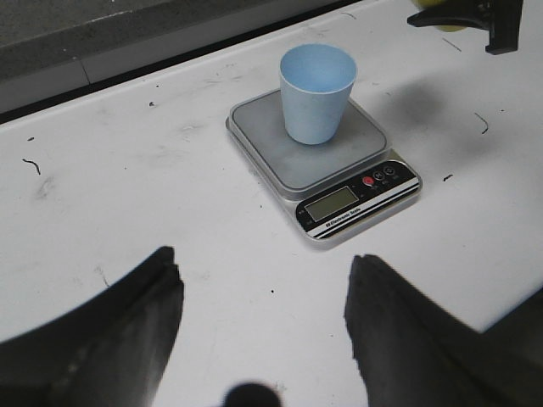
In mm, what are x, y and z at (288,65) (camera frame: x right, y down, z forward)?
(16, -119, 415)

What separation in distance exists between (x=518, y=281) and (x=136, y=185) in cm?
40.0

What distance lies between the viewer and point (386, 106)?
545 millimetres

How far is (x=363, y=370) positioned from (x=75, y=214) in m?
0.402

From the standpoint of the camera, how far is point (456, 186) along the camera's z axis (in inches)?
18.30

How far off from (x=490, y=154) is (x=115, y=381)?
20.12 inches

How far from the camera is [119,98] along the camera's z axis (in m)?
0.549

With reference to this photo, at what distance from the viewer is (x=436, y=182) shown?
46.8 cm

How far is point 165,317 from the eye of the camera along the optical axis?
10.3 cm

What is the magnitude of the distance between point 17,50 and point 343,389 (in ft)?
1.577

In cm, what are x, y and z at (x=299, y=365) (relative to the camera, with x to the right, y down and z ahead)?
(2.3, 15.1, 34.9)

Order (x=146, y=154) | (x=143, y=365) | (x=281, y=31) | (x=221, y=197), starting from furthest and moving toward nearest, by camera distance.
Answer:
(x=281, y=31) → (x=146, y=154) → (x=221, y=197) → (x=143, y=365)

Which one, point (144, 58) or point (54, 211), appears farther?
point (144, 58)

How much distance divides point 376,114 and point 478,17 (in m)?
0.193

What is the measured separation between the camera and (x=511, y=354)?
0.236 feet

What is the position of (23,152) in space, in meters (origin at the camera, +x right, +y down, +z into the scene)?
(-0.291, -0.038, 0.491)

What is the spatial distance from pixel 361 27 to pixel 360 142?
0.286 metres

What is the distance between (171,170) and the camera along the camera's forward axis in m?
0.476

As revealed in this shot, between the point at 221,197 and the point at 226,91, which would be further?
the point at 226,91

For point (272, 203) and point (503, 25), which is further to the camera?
point (272, 203)

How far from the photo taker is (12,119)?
0.524 meters

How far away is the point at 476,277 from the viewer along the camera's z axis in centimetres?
39.8

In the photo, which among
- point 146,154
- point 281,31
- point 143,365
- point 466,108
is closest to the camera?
point 143,365
